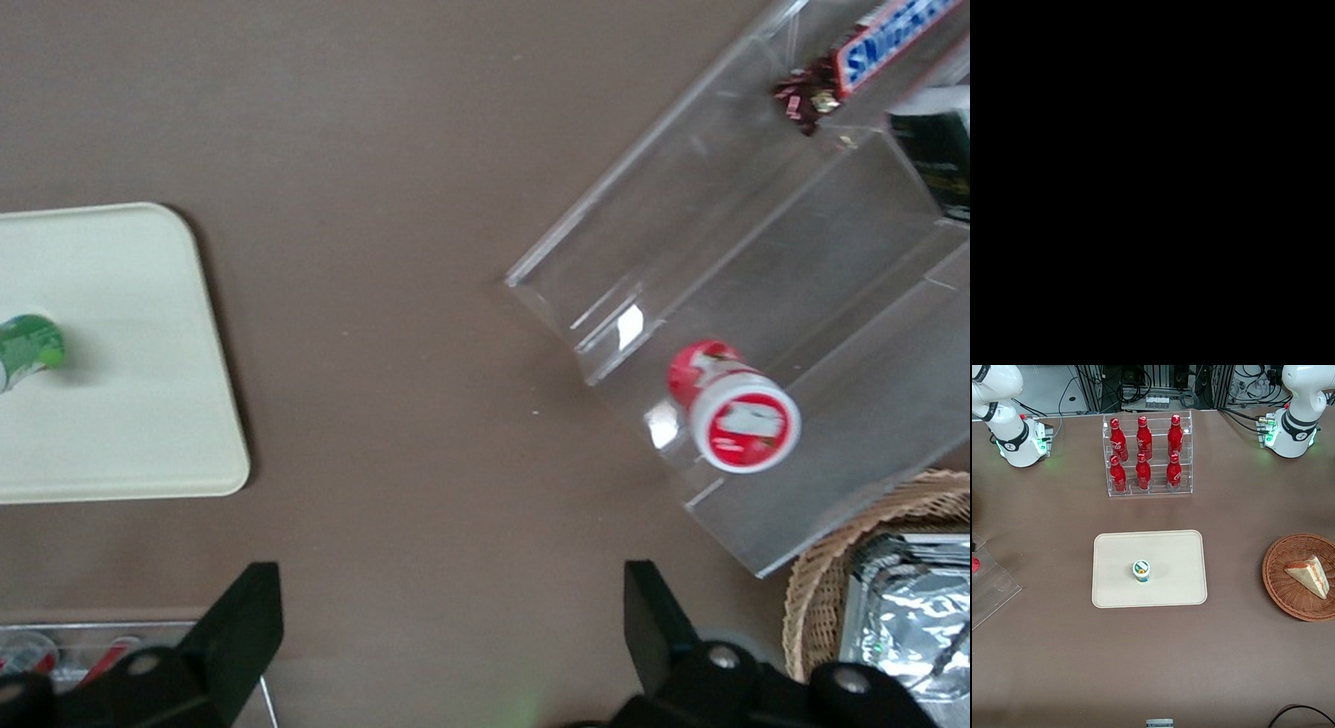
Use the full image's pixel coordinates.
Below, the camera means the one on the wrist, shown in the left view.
Pixel x=427, y=695 or pixel x=792, y=653: which one is nearer the camera?
Pixel x=792, y=653.
With pixel x=895, y=589 as zero, what's the depth of the tray at x=137, y=394?
Approx. 8.0 centimeters.
camera to pixel x=362, y=315 distance pls
Approx. 48.7 centimeters.
Tell me the distance from the camera to pixel x=693, y=192.
Approx. 43.8 centimeters.
i need the depth for pixel x=500, y=119
Approx. 42.9 centimeters.
From the camera, how far is pixel x=529, y=334?
Approx. 48.4 centimeters.
